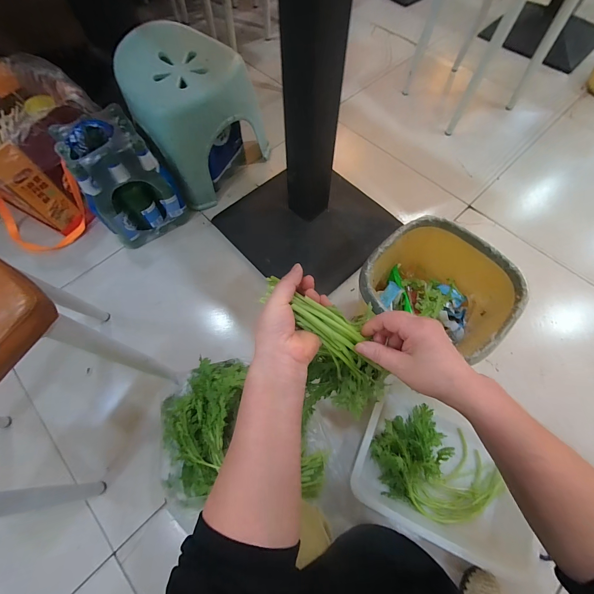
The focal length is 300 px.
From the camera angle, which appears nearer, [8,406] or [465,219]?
[8,406]

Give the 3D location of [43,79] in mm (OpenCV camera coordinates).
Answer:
(-617, -528, 719)

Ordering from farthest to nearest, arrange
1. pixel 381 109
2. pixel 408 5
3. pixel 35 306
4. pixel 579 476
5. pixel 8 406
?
pixel 408 5 → pixel 381 109 → pixel 8 406 → pixel 35 306 → pixel 579 476

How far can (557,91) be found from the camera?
1162 mm

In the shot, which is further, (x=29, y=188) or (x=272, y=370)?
(x=29, y=188)

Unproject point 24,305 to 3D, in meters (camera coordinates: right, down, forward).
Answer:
(-0.287, 0.009, 0.311)

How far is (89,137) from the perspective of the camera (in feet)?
2.193

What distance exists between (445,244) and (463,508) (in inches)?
20.47

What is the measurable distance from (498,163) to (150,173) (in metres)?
1.019

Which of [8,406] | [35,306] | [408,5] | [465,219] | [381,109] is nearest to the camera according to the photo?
[35,306]

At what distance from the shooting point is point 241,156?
3.208 ft

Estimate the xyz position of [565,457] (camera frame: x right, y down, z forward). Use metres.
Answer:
(0.227, 0.135, 0.249)

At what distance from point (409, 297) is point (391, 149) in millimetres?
711

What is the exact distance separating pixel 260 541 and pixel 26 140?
880mm

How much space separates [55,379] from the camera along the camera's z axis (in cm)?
65.4

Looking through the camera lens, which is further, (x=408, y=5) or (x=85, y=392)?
(x=408, y=5)

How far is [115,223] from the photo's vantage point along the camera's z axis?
73.9 cm

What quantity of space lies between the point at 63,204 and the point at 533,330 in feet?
4.055

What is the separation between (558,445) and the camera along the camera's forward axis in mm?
254

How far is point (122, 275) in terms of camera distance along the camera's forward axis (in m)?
0.799

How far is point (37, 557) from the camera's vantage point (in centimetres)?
54.1

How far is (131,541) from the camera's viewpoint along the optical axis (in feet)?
1.888

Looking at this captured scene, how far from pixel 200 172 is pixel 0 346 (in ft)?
2.064
